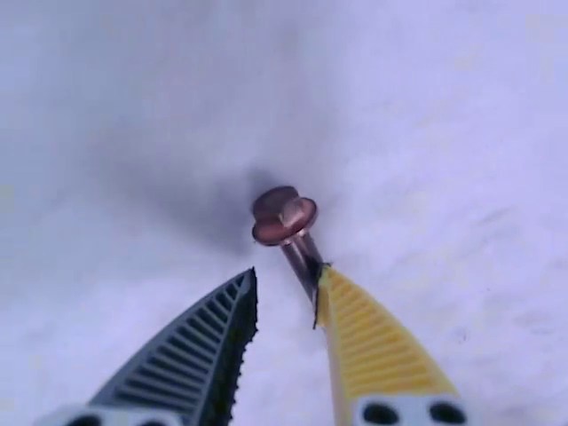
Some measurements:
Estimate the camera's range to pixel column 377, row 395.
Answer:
approximately 8.0 cm
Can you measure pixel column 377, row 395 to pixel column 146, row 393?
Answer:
approximately 4.6 cm
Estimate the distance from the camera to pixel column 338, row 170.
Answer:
approximately 14.2 cm
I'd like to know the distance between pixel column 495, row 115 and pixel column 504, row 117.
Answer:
approximately 0.4 cm
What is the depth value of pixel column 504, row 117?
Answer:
approximately 14.9 cm
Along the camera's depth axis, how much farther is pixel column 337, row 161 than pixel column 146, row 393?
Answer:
approximately 5.9 cm
